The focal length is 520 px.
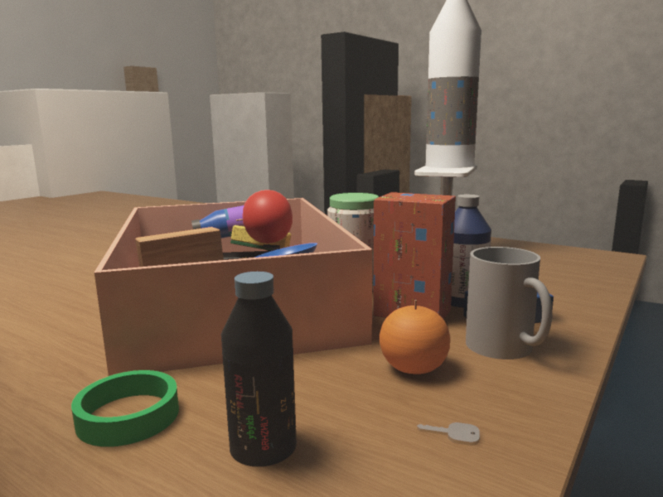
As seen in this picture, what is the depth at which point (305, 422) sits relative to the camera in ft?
1.558

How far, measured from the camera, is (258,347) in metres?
0.389

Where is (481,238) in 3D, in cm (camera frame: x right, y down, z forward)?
(20.8, -1.4, 72.1)

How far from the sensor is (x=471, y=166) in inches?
36.79

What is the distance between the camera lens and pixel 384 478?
40.0 centimetres

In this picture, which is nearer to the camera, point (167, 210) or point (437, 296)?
point (437, 296)

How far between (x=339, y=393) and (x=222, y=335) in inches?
6.65

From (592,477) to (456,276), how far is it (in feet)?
4.413

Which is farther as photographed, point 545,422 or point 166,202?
point 166,202

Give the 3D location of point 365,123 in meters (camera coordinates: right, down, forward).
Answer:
(0.166, -0.618, 2.563)

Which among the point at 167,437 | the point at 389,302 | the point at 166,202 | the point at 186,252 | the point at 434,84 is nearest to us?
the point at 167,437

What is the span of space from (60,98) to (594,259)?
5.765 feet

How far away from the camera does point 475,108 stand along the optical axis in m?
0.909

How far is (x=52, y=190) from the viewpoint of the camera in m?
1.832

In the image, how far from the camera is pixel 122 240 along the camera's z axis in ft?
2.275

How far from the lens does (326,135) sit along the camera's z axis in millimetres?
2497

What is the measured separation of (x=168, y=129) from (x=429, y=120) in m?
1.566

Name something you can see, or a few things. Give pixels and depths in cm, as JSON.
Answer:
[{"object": "key", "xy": [456, 432], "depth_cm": 44.9}, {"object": "block", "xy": [180, 248], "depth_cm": 65.4}, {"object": "box", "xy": [413, 252], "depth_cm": 67.1}]
